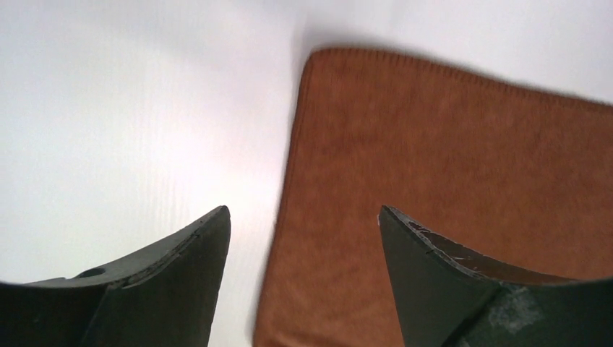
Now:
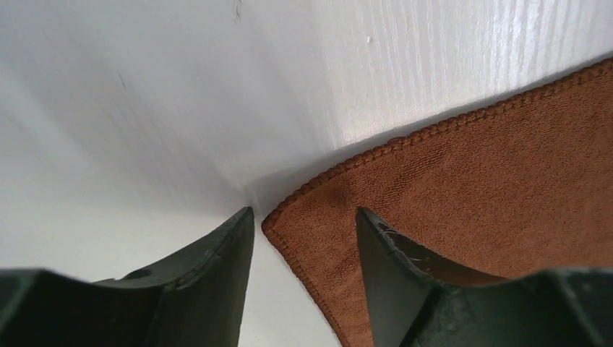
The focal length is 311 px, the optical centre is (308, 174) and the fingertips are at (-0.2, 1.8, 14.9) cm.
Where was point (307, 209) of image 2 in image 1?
[339, 73]
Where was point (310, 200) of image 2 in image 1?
[346, 67]
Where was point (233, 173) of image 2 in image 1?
[313, 10]
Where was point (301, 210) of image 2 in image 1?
[334, 70]
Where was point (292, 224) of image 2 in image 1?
[322, 79]
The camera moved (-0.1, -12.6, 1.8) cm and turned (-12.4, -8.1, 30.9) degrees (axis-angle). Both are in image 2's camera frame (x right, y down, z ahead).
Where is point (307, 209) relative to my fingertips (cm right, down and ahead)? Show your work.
Match in image 1: (339, 73)
Lens distortion: small
Without the rotation = (339, 73) rotated by (12.4, 8.1, -30.9) degrees = (305, -21)
Shift in y = -21 − 209 = -230 px
Pixels from centre = -21 − 174 = -195 px
Depth = (focal length × move down − pixels from centre × move ahead) / shift = (311 × (-12.6) − (-195) × 1.8) / (-230) = (-3918.6 − (-351)) / (-230) = -3567.6 / (-230) = 15.5 cm
Right of the camera = (x − centre x) × depth / focal length = (307 − 308) × 15.5 / 311 = 0.0 cm
Down from the camera = (y − centre y) × depth / focal length = (209 − 174) × 15.5 / 311 = 1.7 cm
Offset = (right, down, depth) − fingertips = (0.0, 1.7, 15.5) − (-0.2, 1.8, 14.9) = (0.2, -0.1, 0.6) cm
Between the fingers? yes
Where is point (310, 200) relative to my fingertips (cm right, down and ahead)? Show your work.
Match in image 1: (346, 67)
Lens distortion: small
Without the rotation = (346, 67) rotated by (12.4, 8.1, -30.9) degrees = (308, -32)
Shift in y = -32 − 200 = -232 px
Pixels from centre = -32 − 174 = -206 px
Depth = (focal length × move down − pixels from centre × move ahead) / shift = (311 × (-12.6) − (-206) × 1.8) / (-232) = (-3918.6 − (-370.8)) / (-232) = -3547.8 / (-232) = 15.3 cm
Right of the camera = (x − centre x) × depth / focal length = (310 − 308) × 15.3 / 311 = 0.1 cm
Down from the camera = (y − centre y) × depth / focal length = (200 − 174) × 15.3 / 311 = 1.3 cm
Offset = (right, down, depth) − fingertips = (0.1, 1.3, 15.3) − (-0.2, 1.8, 14.9) = (0.3, -0.5, 0.4) cm
Between the fingers? maybe
